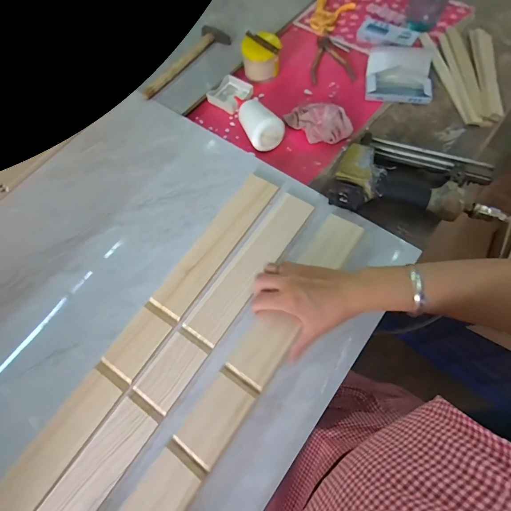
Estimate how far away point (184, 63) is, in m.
0.662
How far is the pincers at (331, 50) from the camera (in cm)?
68.2
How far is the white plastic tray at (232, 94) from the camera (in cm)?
65.4
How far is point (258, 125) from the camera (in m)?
0.566
